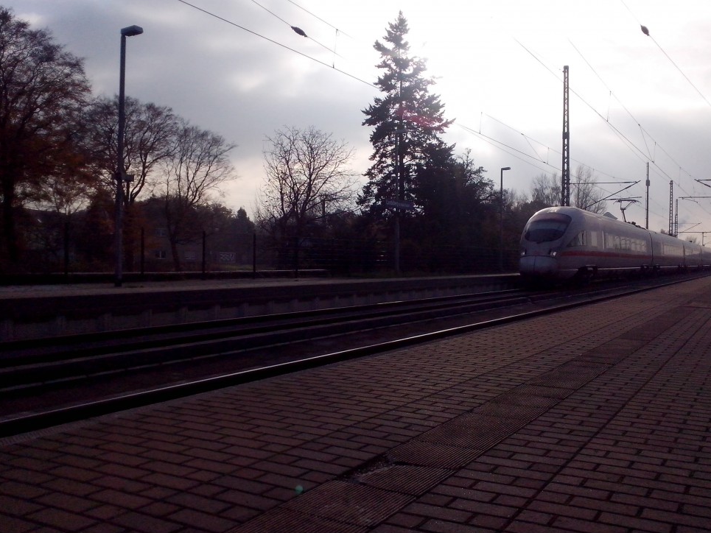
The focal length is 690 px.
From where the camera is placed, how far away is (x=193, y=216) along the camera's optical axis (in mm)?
46947

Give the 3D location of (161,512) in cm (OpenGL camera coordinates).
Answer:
(-105, -133, -384)

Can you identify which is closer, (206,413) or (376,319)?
(206,413)

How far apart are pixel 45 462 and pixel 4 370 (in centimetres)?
389

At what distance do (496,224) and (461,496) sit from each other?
163 feet

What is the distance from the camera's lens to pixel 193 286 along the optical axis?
826 inches

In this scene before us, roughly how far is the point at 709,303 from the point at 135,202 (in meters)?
33.8

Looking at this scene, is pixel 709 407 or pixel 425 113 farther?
pixel 425 113

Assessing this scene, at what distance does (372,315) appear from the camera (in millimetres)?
17580

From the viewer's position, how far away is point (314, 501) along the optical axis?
13.1 ft

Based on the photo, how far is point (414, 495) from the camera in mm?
4100

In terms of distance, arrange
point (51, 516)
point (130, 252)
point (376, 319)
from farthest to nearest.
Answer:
point (130, 252), point (376, 319), point (51, 516)

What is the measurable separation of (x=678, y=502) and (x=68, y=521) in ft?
11.1

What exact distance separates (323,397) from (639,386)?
11.4 feet

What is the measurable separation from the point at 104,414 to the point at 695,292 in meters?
26.7

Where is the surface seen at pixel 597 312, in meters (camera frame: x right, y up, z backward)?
(6.07, -1.15, -17.22)

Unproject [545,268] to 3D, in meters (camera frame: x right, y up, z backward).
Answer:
(7.37, -0.07, -26.70)

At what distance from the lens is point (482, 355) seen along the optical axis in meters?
9.89

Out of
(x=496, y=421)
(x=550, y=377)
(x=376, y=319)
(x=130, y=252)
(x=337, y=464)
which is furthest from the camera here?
(x=130, y=252)

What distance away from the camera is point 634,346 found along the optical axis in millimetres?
10831

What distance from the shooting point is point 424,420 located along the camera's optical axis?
19.6 feet

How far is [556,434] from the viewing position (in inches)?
216

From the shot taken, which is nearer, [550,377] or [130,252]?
[550,377]
